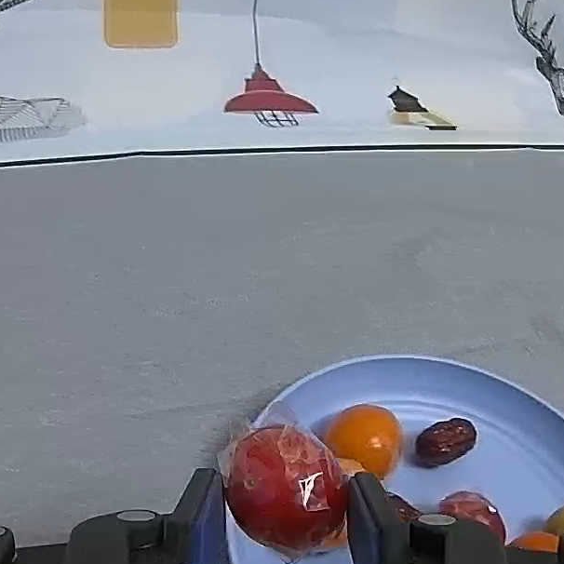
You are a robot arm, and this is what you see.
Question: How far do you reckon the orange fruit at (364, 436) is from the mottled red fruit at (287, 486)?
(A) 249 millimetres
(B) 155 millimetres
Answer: (B)

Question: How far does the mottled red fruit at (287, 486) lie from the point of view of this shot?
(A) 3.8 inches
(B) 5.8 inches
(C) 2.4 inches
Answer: (B)

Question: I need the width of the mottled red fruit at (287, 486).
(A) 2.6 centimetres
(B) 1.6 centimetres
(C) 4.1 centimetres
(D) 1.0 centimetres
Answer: (A)

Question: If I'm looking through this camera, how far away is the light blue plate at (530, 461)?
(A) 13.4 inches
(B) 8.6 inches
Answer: (A)

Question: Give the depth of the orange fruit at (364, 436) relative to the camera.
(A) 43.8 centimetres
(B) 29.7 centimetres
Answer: (B)

